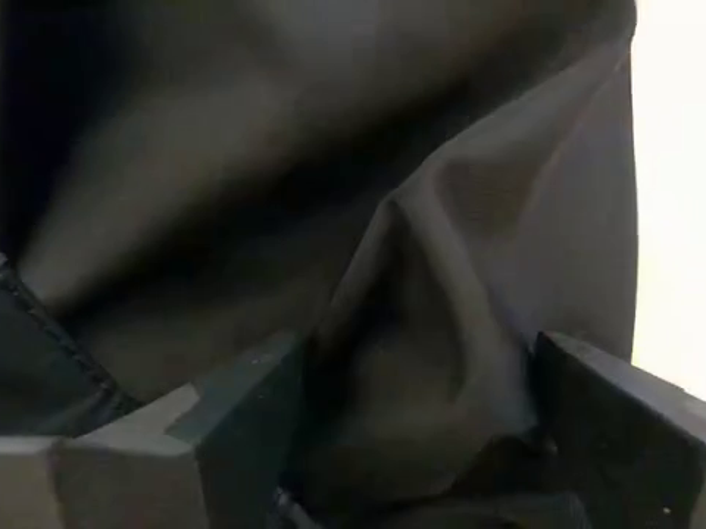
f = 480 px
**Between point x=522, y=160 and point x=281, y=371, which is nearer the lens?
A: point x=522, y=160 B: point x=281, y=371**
B

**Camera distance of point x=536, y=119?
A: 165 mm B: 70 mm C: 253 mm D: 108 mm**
D

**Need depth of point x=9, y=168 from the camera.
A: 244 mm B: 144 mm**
B

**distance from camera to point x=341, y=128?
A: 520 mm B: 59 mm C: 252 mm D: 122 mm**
D

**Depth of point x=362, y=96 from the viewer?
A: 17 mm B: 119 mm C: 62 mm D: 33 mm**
B

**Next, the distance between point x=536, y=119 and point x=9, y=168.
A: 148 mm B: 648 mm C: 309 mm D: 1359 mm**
A

